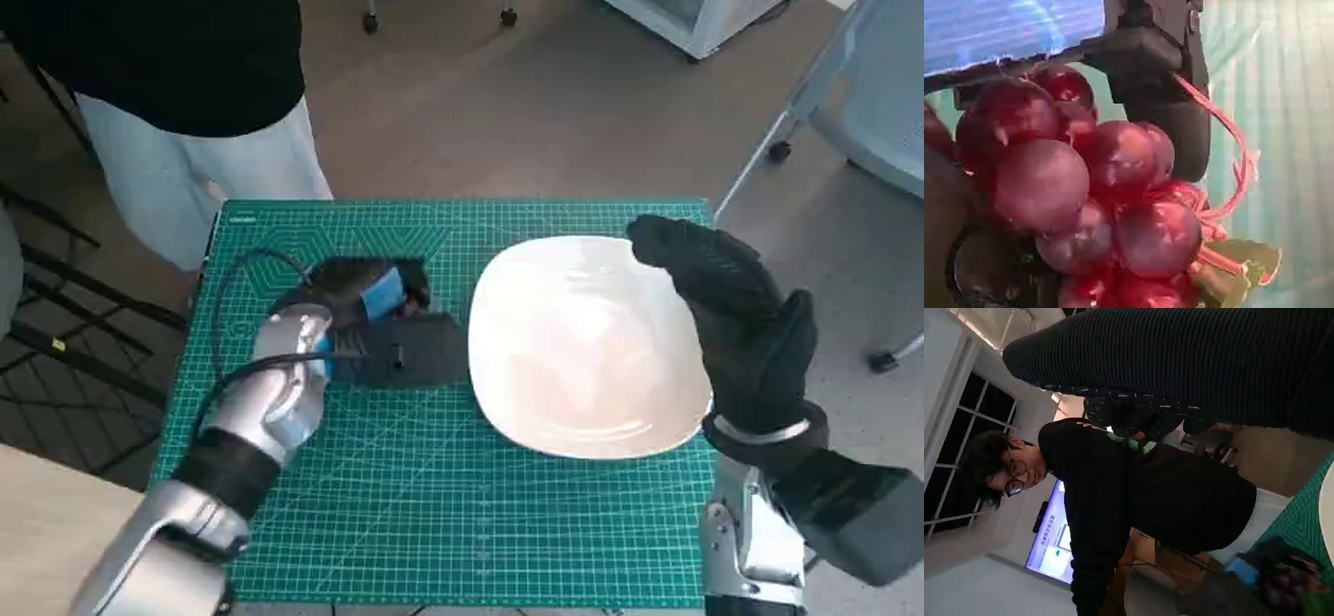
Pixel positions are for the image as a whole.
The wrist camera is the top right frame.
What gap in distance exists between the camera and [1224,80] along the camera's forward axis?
0.258m

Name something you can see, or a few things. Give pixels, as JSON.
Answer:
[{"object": "grapes", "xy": [1092, 215]}]

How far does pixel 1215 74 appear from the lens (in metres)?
0.262

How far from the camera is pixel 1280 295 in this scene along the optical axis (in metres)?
0.173

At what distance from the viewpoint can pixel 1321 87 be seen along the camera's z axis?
0.247 m

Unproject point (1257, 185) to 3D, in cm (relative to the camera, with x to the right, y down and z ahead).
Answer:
(5.1, 1.3, 20.8)

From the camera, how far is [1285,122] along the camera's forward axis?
232 millimetres

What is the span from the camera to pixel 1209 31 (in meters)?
0.291

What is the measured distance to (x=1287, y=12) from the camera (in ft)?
0.972

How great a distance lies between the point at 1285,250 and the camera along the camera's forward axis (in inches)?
7.28
